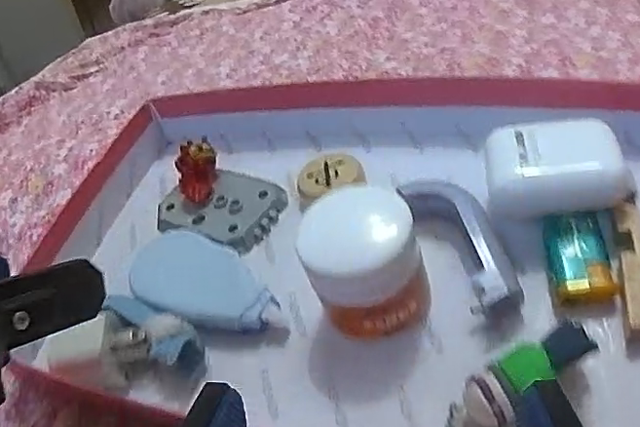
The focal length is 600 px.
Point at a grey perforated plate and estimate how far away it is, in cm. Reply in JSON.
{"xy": [229, 216], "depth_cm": 27.2}
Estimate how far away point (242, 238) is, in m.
0.26
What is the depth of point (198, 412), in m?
0.10
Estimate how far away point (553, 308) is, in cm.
21.2
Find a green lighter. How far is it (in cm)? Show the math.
Position in the image: (580, 260)
Edges: (546, 266), (611, 256)
Size in the image = √((611 - 546)² + (266 - 256)²) = 66 px
Real size ≈ 2.4 cm
Distance = focal length · real size / size in the image = 600 · 2.4 / 66 = 21.8 cm
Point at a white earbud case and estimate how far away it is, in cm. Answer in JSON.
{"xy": [555, 168], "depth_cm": 21.6}
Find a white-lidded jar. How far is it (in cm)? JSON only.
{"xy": [367, 263], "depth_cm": 18.9}
